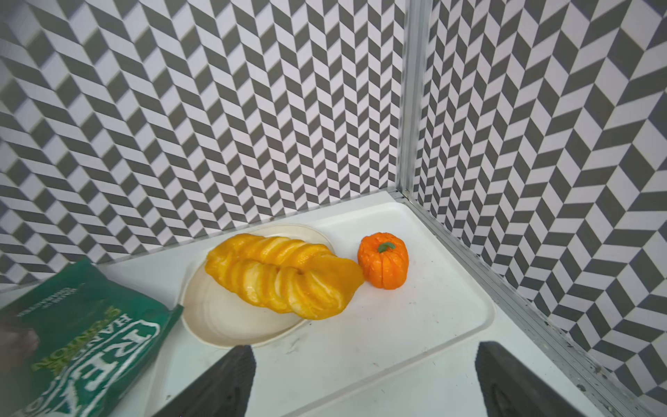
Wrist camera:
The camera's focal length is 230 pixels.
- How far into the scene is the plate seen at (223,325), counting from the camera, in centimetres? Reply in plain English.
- It's roughly 28.2 centimetres from the lens.
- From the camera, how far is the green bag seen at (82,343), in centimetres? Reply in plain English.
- About 25.5 centimetres from the camera.
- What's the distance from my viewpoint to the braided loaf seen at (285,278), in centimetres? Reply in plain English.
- Somewhere near 25.6 centimetres.
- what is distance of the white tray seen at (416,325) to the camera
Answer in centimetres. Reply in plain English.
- It's roughly 27.6 centimetres from the lens.
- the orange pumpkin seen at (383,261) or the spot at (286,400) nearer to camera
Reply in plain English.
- I'd say the spot at (286,400).
